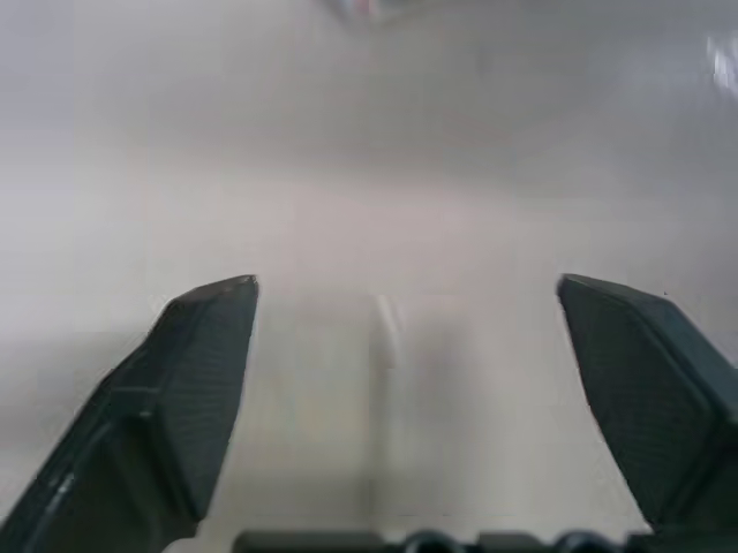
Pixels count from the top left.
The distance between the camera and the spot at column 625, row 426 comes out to 7.5 centimetres.
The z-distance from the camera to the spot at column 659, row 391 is 6.6 centimetres.
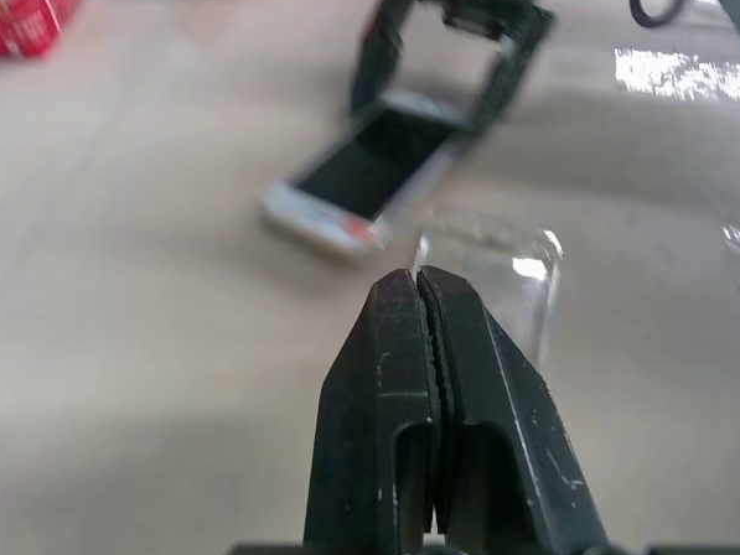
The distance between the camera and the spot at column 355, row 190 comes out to 23.1 centimetres.
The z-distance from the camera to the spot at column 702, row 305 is 19.4 centimetres.
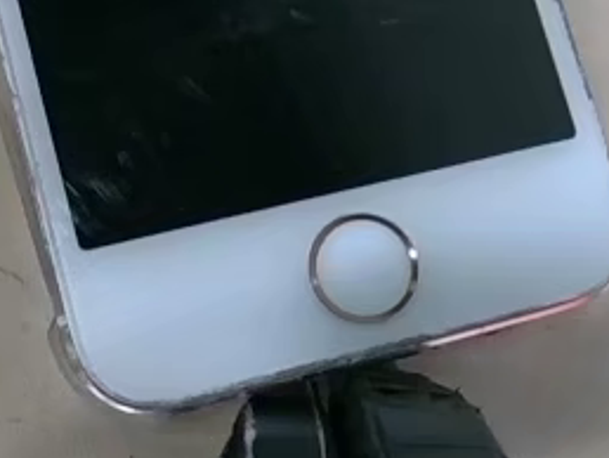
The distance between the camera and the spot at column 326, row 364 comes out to 8.8 centimetres.
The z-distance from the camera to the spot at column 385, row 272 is 9.1 centimetres.
